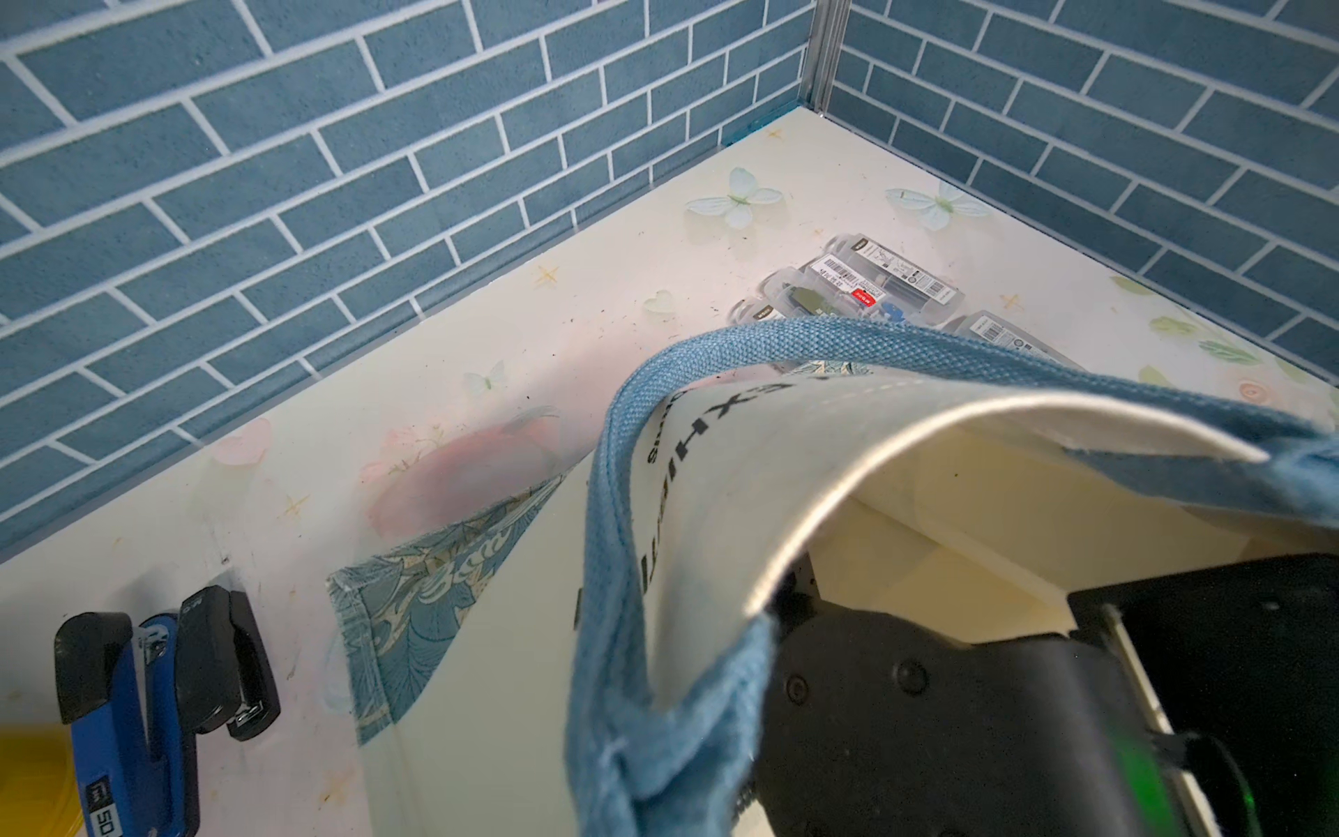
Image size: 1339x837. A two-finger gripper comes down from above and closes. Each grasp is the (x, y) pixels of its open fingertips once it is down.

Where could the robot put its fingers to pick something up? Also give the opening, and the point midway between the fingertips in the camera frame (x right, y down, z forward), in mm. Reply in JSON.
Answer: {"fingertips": [[188, 755], [294, 678]], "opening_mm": 72, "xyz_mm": [-284, 171, 321]}

